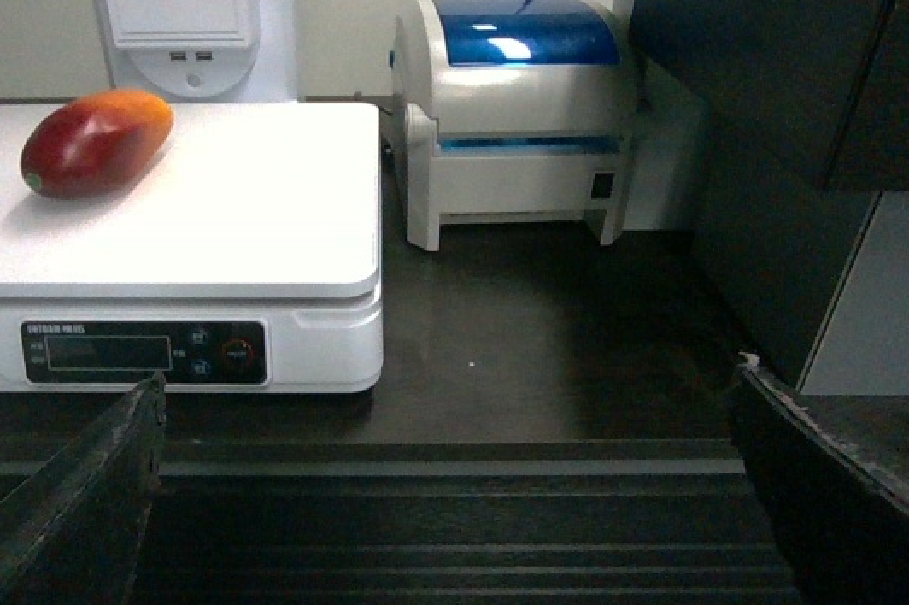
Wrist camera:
Stitching this image onto the right end of a panorama, would the mango sit nearer the stitch line than the far edge? yes
Pushing the mango leftward: does that bring it nearer the image centre? no
